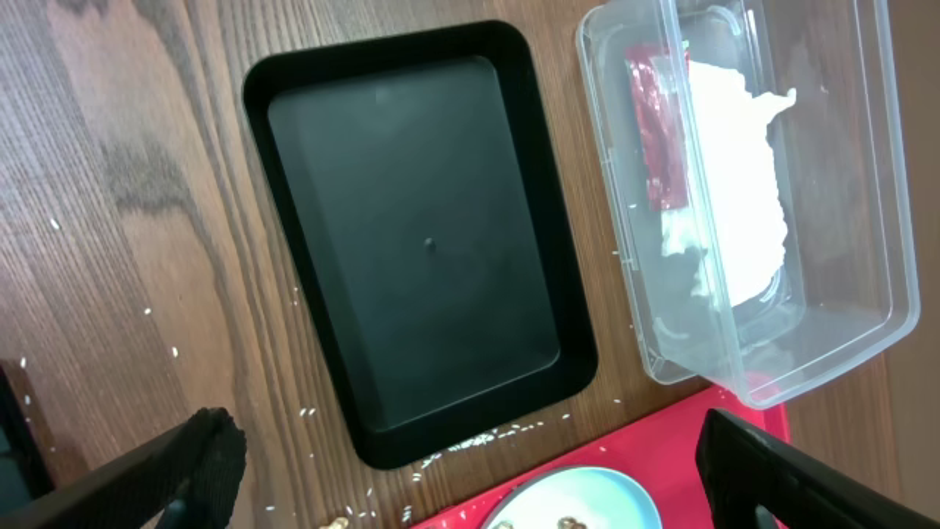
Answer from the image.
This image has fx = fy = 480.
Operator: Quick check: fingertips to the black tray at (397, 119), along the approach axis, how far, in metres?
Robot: About 0.281 metres.
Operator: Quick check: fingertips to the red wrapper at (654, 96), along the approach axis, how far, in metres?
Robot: About 0.338 metres.
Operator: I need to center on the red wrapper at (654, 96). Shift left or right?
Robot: Right.
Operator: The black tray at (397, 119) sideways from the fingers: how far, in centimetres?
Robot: Left 5.2 centimetres.
